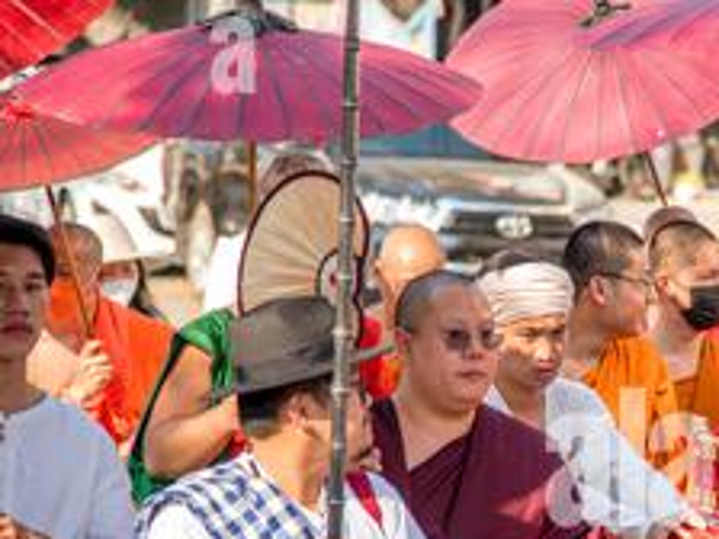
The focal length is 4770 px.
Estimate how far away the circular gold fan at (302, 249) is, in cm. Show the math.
Opposite edges: (306, 169), (305, 295)
Physical size ≈ 27.6 cm
Size in pixels = √((306 − 305)² + (295 − 169)²) = 126 px
Distance = focal length × physical size ÷ size in pixels = 4770 × 27.6 ÷ 126 = 1044.9 cm
